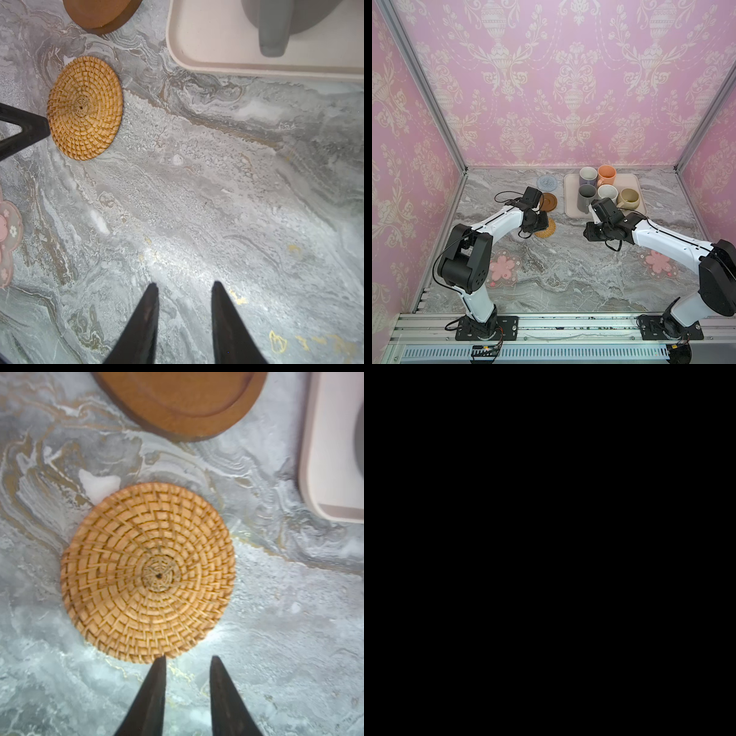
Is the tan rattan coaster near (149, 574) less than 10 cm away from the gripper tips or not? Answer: Yes
